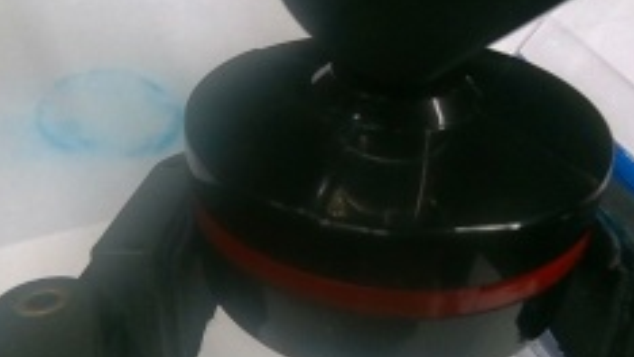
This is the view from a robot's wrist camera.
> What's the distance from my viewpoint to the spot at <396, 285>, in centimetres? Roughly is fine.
It's 7 centimetres away.
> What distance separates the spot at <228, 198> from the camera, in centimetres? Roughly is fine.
Depth: 7 centimetres.
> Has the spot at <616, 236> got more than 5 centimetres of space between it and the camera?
yes
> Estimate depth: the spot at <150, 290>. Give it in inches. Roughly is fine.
3 inches or so.
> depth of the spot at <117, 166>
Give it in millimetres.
The camera is 191 millimetres from the spot at <117, 166>.
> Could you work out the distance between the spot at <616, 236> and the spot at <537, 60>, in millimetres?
About 235 millimetres, straight-line.
